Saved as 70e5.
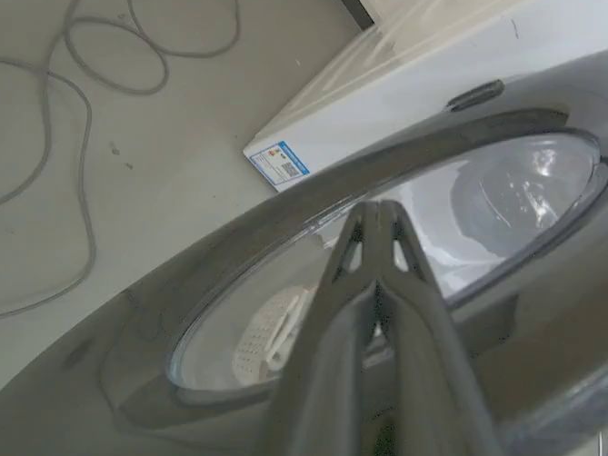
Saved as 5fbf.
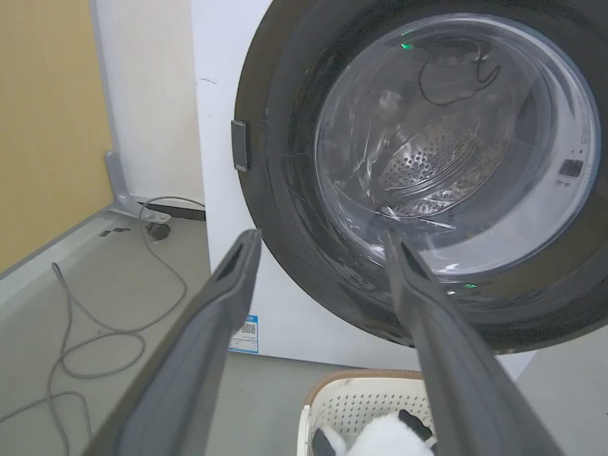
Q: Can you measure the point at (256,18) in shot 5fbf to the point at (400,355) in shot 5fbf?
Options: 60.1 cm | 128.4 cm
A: 60.1 cm
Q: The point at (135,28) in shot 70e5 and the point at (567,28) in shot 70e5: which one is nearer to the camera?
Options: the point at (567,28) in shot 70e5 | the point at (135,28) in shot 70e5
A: the point at (567,28) in shot 70e5
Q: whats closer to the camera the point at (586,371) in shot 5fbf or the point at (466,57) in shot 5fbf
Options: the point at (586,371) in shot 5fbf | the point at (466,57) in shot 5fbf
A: the point at (466,57) in shot 5fbf
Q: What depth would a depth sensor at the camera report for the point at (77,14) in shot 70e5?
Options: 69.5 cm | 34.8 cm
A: 69.5 cm
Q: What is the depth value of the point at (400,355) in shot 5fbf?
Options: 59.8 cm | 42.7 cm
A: 59.8 cm
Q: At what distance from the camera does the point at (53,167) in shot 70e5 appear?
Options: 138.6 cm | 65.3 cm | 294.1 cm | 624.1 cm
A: 65.3 cm
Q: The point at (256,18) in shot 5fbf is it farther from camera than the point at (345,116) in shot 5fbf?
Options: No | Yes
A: No
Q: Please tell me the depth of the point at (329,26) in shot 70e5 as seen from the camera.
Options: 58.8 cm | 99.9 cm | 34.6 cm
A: 99.9 cm
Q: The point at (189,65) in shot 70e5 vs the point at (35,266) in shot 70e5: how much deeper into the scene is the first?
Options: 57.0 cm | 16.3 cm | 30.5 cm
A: 16.3 cm
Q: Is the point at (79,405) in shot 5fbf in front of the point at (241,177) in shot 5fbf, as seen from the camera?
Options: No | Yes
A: No
